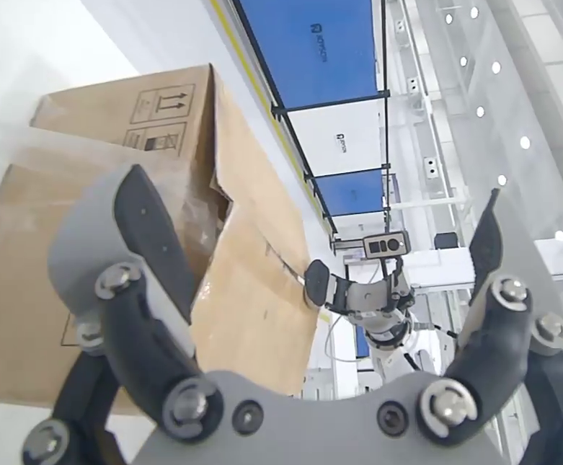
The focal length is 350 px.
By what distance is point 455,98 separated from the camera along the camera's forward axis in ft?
20.679

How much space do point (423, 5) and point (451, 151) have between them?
131.67 inches

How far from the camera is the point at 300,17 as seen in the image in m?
2.421

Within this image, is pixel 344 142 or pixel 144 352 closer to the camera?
pixel 144 352

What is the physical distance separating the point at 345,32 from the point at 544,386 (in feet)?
9.784

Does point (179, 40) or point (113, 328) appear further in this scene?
point (179, 40)

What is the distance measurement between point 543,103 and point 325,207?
3.757 m

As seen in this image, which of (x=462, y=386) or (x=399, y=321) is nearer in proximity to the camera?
(x=462, y=386)

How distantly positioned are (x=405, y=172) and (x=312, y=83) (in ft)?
12.436

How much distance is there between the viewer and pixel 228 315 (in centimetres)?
26.8

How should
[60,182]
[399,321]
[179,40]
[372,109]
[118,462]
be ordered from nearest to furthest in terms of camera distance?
[118,462] < [60,182] < [399,321] < [179,40] < [372,109]

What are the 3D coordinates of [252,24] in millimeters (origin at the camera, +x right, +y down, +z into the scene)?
(-241, -1623, 2516)

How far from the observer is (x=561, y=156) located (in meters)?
4.442

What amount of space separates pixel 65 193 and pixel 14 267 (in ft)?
0.191

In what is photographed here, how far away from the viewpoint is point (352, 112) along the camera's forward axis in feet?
11.453

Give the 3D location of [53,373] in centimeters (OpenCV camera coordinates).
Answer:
(-12.8, 7.9, 21.6)

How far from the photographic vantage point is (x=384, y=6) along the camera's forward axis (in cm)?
229.9

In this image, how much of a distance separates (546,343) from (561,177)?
6004 millimetres

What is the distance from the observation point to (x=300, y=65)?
289.2 cm

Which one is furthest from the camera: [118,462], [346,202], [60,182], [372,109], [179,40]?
[346,202]

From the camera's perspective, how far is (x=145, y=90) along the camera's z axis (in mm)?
282

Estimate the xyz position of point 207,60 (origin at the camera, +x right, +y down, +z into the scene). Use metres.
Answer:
(-0.482, -1.100, 2.127)

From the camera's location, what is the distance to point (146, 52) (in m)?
1.514
